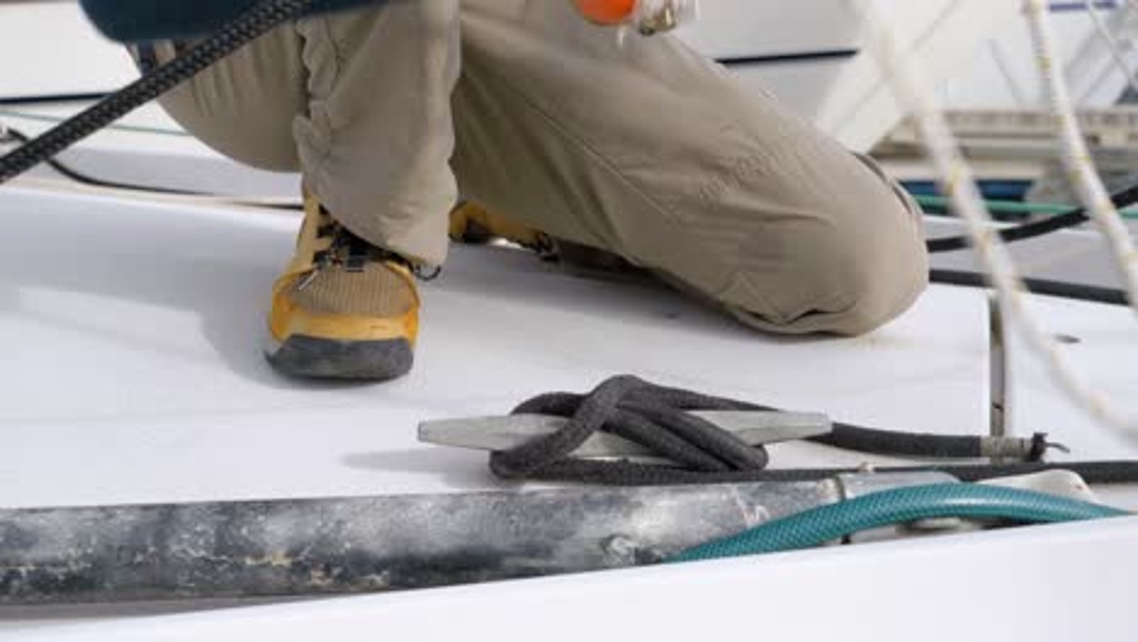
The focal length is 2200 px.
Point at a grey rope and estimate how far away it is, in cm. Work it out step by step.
Position in the image: (735, 455)
Edges: (492, 455), (1134, 465)
Apparent span = √((1134 - 492)² + (465 - 455)²) = 642 px
True span ≈ 41.8 cm
Depth = focal length × true span / apparent span = 2200 × 41.8 / 642 = 143.2 cm
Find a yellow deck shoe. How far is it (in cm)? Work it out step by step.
Position in the image: (341, 307)
Edges: (307, 198), (365, 380)
Apparent span = √((365 - 307)² + (380 - 198)²) = 191 px
True span ≈ 14.1 cm
Depth = focal length × true span / apparent span = 2200 × 14.1 / 191 = 162.4 cm
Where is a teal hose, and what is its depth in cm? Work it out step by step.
Position in the image: (898, 514)
Edges: (674, 558), (1127, 514)
Apparent span = √((1127 - 674)² + (558 - 514)²) = 455 px
True span ≈ 25.9 cm
Depth = focal length × true span / apparent span = 2200 × 25.9 / 455 = 125.2 cm
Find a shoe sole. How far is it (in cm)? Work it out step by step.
Position in the image: (341, 358)
Edges: (266, 356), (414, 361)
Apparent span = √((414 - 266)² + (361 - 356)²) = 148 px
True span ≈ 10.7 cm
Depth = focal length × true span / apparent span = 2200 × 10.7 / 148 = 159.1 cm
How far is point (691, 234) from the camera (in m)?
1.75
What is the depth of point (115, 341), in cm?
166.8
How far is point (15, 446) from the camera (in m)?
1.46
